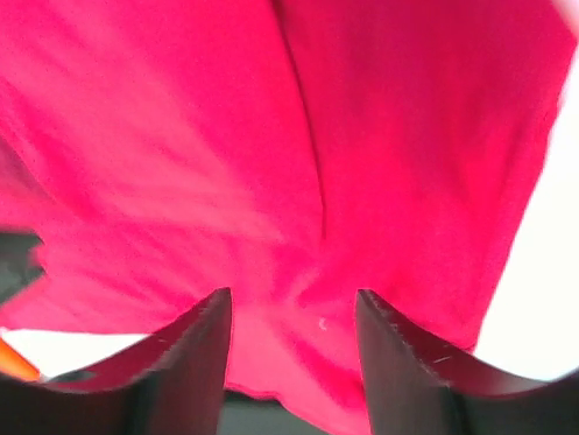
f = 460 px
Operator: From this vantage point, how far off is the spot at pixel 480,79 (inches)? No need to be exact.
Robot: 6
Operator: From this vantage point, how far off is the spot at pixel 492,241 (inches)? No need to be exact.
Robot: 8
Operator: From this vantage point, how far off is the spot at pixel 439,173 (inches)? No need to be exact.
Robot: 8
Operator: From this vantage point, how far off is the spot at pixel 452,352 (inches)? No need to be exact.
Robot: 3
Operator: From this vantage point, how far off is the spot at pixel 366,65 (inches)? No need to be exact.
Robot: 7
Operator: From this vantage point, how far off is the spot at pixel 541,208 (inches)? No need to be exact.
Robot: 7
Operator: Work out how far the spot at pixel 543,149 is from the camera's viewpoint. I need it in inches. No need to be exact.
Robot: 7
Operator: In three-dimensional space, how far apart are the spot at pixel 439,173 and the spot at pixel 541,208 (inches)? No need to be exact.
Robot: 2
